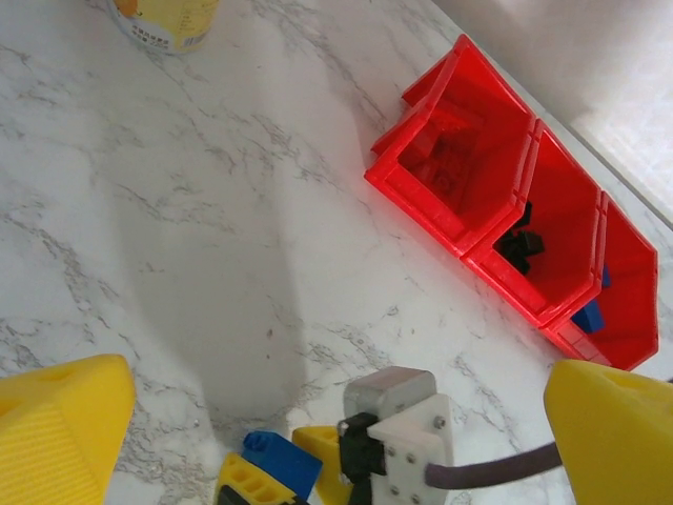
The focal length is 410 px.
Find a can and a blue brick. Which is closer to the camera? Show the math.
Can: at (171, 26), depth ≈ 29.0 cm
Blue brick: at (286, 462), depth ≈ 23.5 cm
Compare the depths: 23.5 < 29.0
Closer to the camera: blue brick
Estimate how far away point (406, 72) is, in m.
0.47
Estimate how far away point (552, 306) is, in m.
0.40
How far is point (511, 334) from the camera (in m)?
0.43
